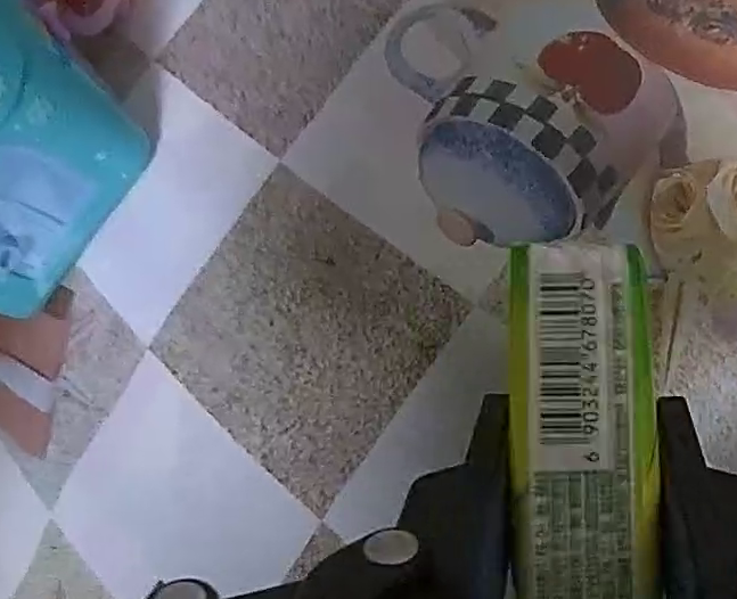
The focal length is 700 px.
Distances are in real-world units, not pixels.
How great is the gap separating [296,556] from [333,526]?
0.013m

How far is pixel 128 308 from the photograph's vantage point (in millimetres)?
190

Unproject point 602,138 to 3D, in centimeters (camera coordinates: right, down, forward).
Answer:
(5.4, -3.8, 15.3)

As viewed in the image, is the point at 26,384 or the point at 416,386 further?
the point at 26,384

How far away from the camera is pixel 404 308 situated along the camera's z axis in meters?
0.162

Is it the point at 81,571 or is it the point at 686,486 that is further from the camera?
the point at 81,571

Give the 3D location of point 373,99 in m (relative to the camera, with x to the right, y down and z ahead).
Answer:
(0.000, -0.051, 0.177)

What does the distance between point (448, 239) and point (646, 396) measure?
7.6 centimetres

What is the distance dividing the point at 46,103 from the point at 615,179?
0.139 meters

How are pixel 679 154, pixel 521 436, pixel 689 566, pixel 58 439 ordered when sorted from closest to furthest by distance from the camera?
pixel 689 566 < pixel 521 436 < pixel 679 154 < pixel 58 439

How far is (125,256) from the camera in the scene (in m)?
0.194

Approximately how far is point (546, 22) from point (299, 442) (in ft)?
0.397

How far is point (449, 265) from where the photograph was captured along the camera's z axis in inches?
6.30

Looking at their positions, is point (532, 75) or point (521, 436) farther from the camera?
point (532, 75)

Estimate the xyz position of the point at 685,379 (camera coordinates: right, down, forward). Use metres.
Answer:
(0.066, 0.018, 0.136)

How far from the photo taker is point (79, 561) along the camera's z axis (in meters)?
0.180

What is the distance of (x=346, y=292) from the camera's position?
167 mm

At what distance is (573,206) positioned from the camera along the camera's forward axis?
0.500 feet

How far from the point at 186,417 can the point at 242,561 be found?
0.126 ft

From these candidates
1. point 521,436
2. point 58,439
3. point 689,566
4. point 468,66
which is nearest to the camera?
point 689,566

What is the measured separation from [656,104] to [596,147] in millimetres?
19

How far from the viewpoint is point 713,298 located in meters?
0.137

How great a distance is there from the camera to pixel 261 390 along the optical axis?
17.0cm
